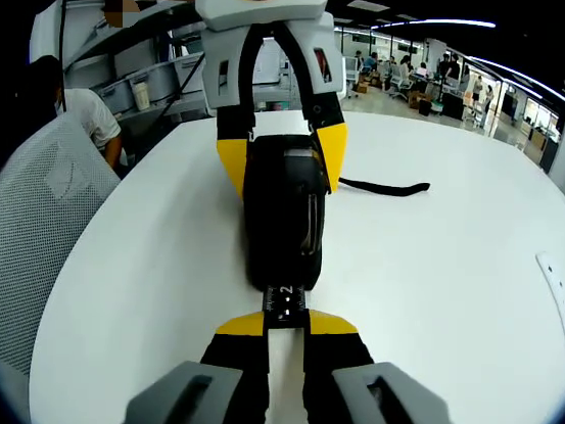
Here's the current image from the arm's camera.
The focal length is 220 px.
How far does the surface at x=285, y=391 sit from the case @ x=283, y=219, in millimeters? Answer in JSON.

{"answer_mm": 98}

Find the distance between the surface at x=325, y=65 and the camera. I need it in millimeters. Answer in JSON.

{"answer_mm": 115}

So how far away from us is the surface at x=308, y=58 in this picture, in millimeters? Answer in JSON.

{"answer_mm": 112}

